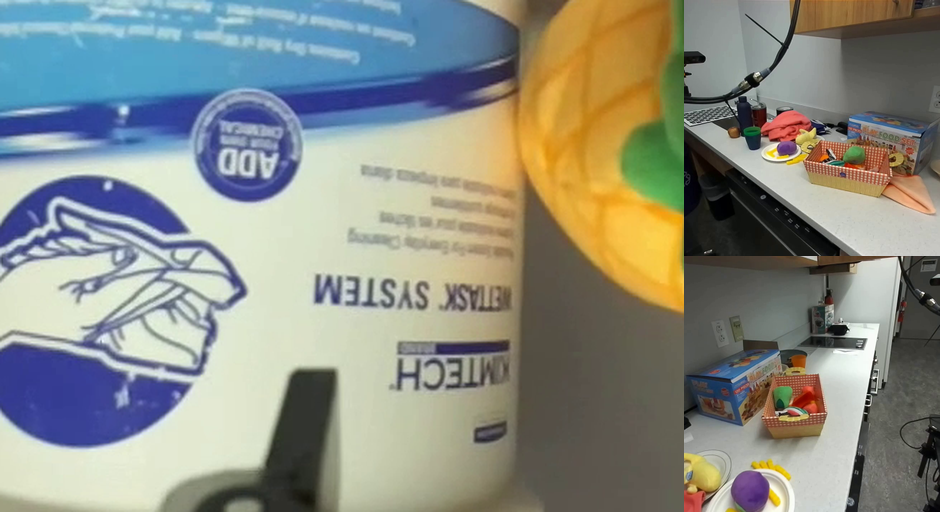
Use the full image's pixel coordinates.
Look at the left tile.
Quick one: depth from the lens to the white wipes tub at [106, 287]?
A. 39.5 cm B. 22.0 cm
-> B.
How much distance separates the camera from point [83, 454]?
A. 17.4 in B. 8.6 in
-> B.
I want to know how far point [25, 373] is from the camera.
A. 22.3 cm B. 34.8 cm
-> A.
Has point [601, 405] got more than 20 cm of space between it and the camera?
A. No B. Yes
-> B.
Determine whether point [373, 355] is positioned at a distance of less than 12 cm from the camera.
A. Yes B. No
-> B.
